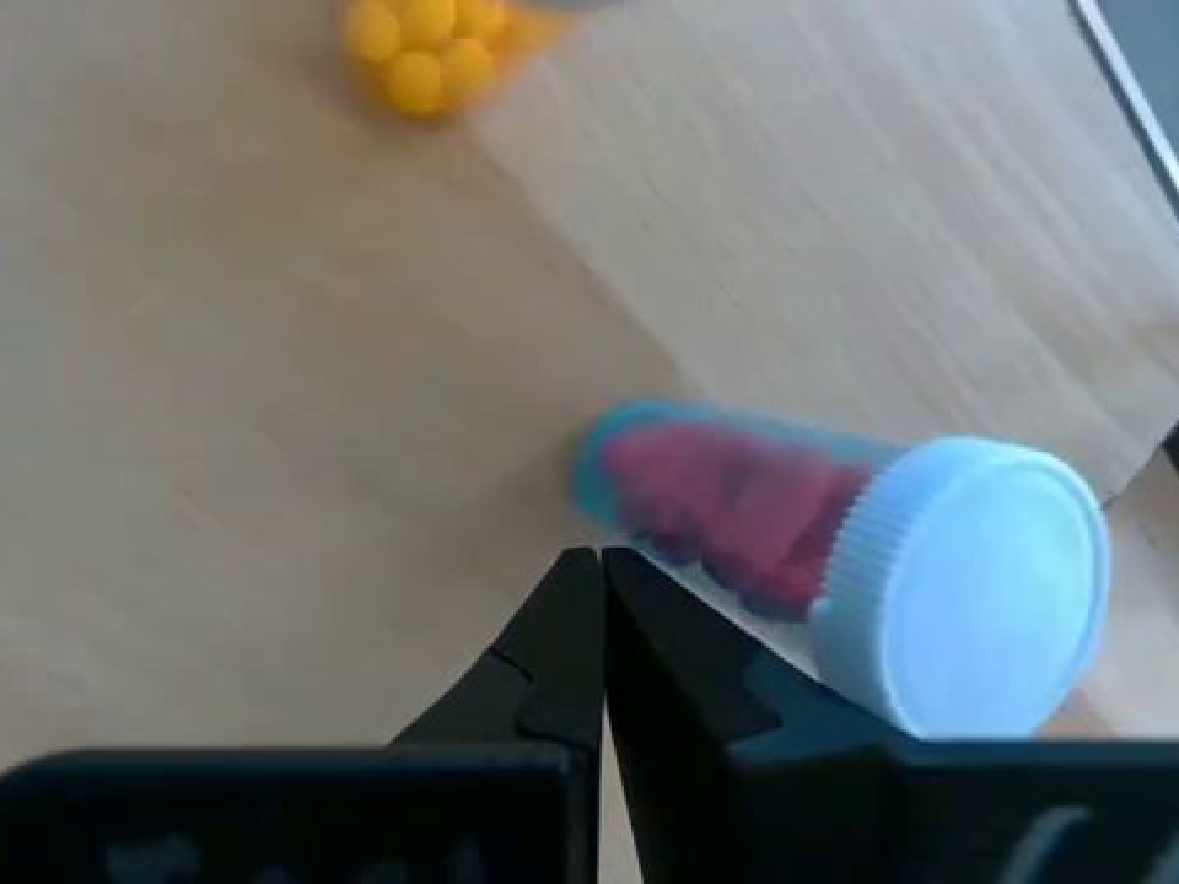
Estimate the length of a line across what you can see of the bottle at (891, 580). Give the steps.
Physical span ≈ 5.2 cm
Endpoints: (640, 552), (1104, 605)
Span in pixels = √((1104 - 640)² + (605 - 552)²) = 467 px
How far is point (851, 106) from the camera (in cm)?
12.2
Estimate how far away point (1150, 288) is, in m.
0.145
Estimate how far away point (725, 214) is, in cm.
12.0
